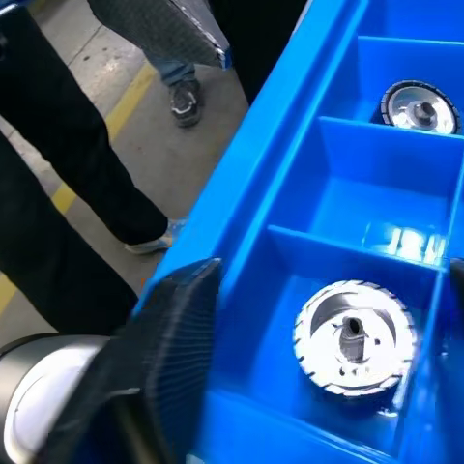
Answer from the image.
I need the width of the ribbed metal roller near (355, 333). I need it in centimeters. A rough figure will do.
around 3 centimeters
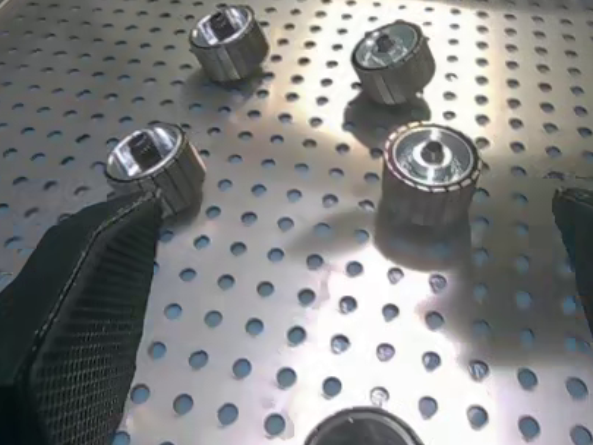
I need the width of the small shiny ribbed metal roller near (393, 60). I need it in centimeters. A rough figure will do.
around 3 centimeters
